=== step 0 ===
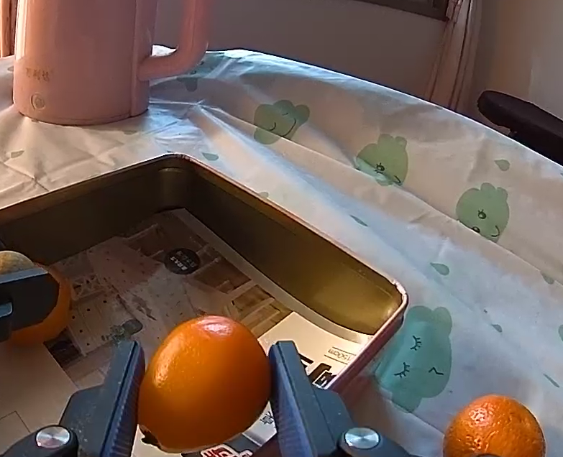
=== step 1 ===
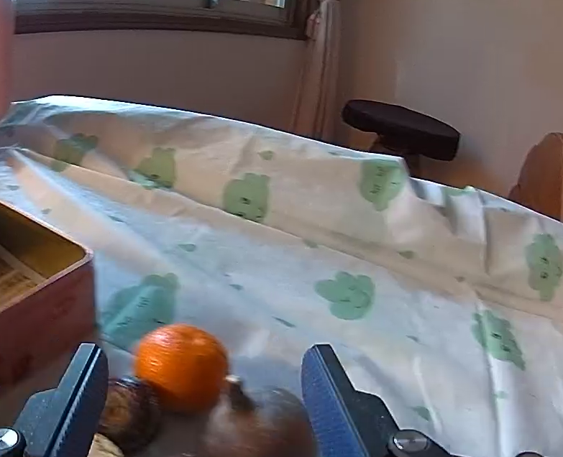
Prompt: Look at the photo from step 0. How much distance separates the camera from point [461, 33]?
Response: 195.8 cm.

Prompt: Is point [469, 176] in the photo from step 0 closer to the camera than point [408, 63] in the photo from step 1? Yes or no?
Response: Yes.

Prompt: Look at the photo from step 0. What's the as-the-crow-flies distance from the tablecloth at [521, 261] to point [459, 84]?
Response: 209.3 cm.

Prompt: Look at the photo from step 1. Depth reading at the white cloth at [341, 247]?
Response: 37.3 cm.

